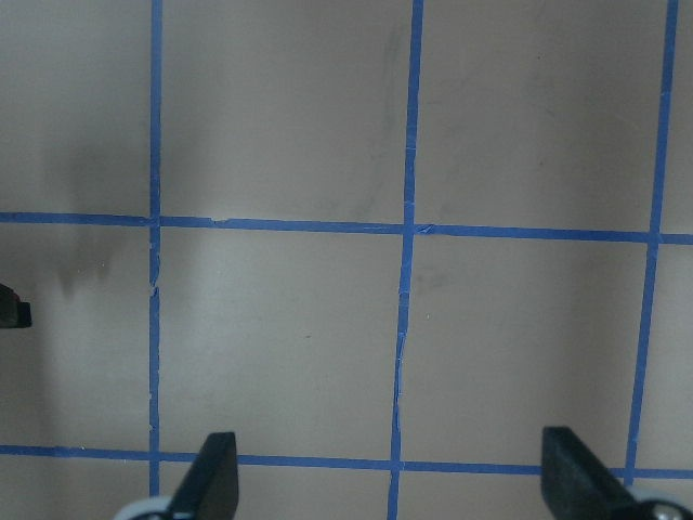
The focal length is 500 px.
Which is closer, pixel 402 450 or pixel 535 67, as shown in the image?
pixel 535 67

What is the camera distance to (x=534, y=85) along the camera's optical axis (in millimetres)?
465

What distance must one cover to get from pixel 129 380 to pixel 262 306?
0.154 meters

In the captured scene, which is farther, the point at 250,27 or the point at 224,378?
the point at 224,378

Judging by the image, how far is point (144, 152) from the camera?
474mm

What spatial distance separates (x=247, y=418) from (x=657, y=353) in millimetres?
410

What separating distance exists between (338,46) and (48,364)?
418 millimetres

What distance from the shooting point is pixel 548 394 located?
0.497m

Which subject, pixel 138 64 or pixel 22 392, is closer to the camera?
pixel 138 64

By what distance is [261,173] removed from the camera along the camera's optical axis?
477 mm

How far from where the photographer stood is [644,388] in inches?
19.50

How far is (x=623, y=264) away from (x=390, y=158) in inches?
9.69

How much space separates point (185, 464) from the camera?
0.509 metres

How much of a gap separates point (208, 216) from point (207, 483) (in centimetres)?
38.9

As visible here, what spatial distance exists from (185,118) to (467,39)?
0.889 ft

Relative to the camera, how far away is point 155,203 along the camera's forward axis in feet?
1.574

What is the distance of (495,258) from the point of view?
48.4 cm

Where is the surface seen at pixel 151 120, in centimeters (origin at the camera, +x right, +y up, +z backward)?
(-18.5, 13.2, -47.1)

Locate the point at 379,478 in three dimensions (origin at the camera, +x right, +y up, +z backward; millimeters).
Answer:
(32, -219, -509)

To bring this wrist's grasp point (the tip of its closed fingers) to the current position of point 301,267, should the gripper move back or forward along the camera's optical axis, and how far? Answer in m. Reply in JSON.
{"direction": "forward", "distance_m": 0.326}

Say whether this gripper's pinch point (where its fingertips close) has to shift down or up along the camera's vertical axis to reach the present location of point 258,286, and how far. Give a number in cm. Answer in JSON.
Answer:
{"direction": "up", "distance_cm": 3.3}

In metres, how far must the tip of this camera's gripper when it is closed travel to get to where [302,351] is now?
0.341

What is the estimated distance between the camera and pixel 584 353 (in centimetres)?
49.3

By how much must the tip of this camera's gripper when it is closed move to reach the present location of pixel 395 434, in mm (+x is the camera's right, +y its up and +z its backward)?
(36, -116, -343)

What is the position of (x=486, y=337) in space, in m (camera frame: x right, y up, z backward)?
(0.136, -0.074, -0.492)
